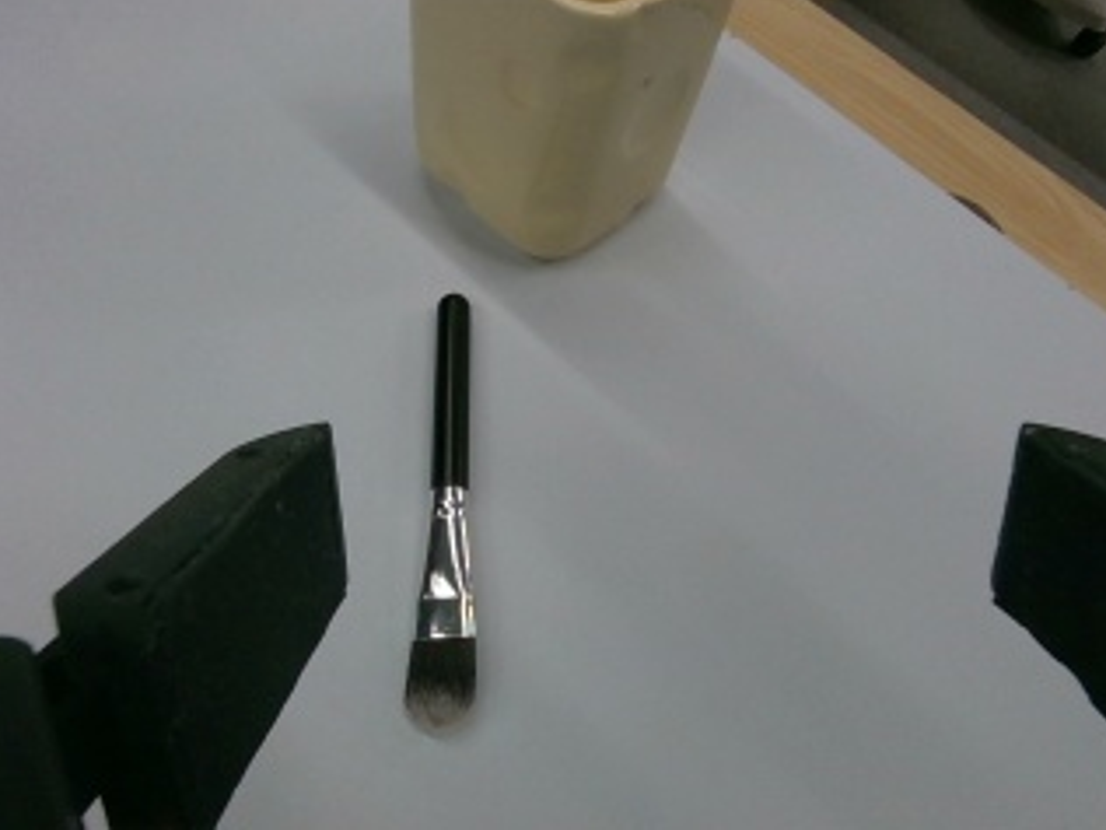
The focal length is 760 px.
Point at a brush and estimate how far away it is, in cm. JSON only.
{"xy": [446, 516], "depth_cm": 23.3}
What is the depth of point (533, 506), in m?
0.244
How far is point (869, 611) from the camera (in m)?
0.248
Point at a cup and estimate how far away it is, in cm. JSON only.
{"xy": [561, 103], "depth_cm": 21.7}
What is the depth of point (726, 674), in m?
0.230
